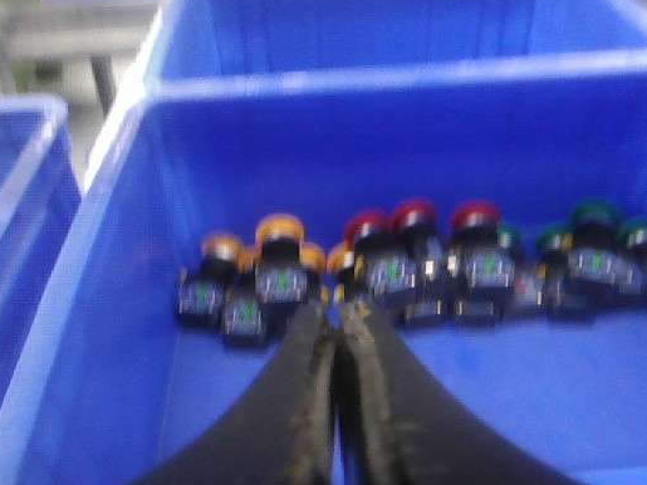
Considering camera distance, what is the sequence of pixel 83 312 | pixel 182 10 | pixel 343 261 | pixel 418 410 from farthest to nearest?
pixel 182 10 > pixel 343 261 > pixel 83 312 > pixel 418 410

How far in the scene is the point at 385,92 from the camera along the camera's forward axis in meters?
0.449

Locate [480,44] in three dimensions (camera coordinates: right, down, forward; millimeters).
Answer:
(198, -249, 763)

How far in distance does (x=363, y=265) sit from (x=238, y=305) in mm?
98

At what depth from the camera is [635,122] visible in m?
0.474

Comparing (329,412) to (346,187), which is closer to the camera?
(329,412)

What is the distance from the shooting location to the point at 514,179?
50.6 centimetres

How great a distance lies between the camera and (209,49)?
27.64 inches

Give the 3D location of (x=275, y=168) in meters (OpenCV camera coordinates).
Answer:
(-0.038, -0.059, 0.489)

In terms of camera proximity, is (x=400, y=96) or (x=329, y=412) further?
(x=400, y=96)

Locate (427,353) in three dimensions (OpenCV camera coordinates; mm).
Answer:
(77, 82, 462)

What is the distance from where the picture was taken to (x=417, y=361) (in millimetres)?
101

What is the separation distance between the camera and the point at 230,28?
741mm

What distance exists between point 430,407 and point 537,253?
0.461 m

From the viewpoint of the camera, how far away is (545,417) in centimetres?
41.9

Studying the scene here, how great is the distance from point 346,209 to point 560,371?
20.6 cm

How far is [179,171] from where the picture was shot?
1.579ft

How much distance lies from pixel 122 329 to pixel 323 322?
0.901 ft

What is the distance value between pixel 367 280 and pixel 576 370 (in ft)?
0.525

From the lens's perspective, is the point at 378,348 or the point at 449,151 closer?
the point at 378,348

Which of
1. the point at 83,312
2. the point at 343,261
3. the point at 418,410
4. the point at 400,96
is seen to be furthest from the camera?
the point at 343,261

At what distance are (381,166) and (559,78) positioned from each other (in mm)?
148

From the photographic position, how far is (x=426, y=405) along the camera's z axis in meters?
0.086
